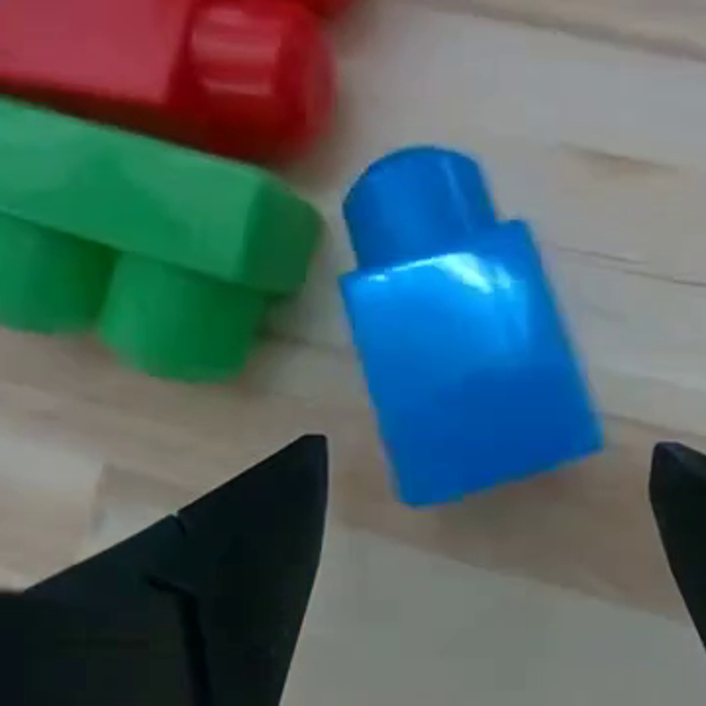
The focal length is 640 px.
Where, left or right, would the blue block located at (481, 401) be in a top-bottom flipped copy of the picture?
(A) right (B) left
A
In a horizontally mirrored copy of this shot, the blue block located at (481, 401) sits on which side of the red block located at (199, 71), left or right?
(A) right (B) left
B
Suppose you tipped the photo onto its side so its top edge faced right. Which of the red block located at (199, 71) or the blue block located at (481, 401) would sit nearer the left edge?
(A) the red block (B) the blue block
B
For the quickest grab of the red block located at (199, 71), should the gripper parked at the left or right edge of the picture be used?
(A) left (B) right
A
